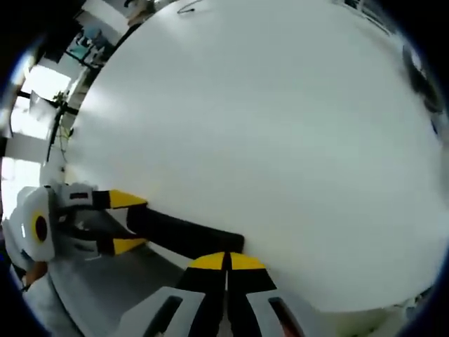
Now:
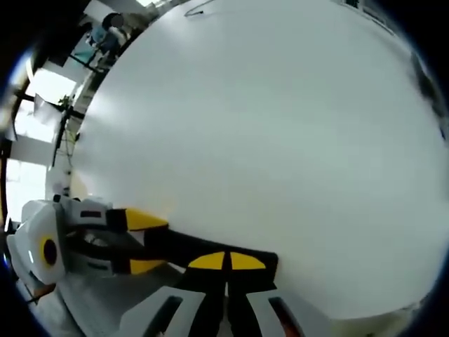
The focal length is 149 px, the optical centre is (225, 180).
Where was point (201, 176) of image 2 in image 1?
[181, 159]
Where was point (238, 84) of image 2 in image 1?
[220, 76]
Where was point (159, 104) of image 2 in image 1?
[148, 96]
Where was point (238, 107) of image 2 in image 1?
[217, 96]
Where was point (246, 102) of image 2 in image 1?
[225, 92]
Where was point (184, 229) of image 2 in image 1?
[164, 209]
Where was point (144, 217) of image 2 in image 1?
[126, 197]
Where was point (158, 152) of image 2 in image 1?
[145, 140]
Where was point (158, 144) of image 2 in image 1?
[146, 132]
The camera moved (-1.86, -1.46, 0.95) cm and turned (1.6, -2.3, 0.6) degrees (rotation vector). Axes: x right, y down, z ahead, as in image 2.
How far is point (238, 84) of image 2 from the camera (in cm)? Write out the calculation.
Match in image 1: (220, 76)
Lens distortion: too large to triangulate
Depth ≈ 15.7 cm
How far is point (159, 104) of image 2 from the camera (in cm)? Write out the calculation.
Match in image 1: (148, 96)
Lens distortion: too large to triangulate
Depth ≈ 19.8 cm
